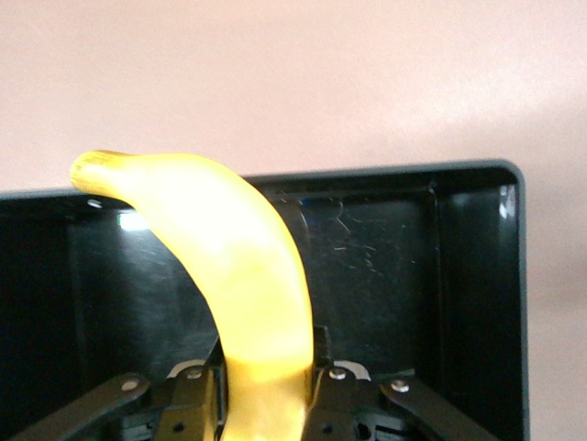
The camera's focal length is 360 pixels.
<question>I'm wondering how far the box floor at pixel (385, 265) is from the banana at pixel (235, 295).
[1] 18.7 cm
[2] 13.1 cm</question>
<answer>1</answer>
<question>I'm wondering how far the spot at (504, 66) is from the spot at (209, 79).
[1] 22.9 cm
[2] 95.6 cm
[3] 195.3 cm
[4] 46.8 cm</question>
<answer>1</answer>
<question>I'm wondering how far the spot at (454, 197) is from the spot at (193, 156).
[1] 10.7 cm
[2] 20.3 cm</question>
<answer>2</answer>
<question>I'm wondering how far the spot at (530, 136) is from the spot at (571, 411).
[1] 22.1 cm
[2] 36.8 cm
[3] 61.1 cm
[4] 13.3 cm</question>
<answer>1</answer>
<question>Please tell me the depth of the banana at pixel (235, 295) as seen from the camera.
[1] 11.8 cm
[2] 16.8 cm</question>
<answer>1</answer>
<question>what is distance of the spot at (193, 156) to the camera
[1] 24.1 cm
[2] 12.9 cm</question>
<answer>2</answer>
<question>Give the depth of the spot at (454, 197) relative to the camera.
[1] 71.5 cm
[2] 43.2 cm
[3] 26.1 cm</question>
<answer>3</answer>
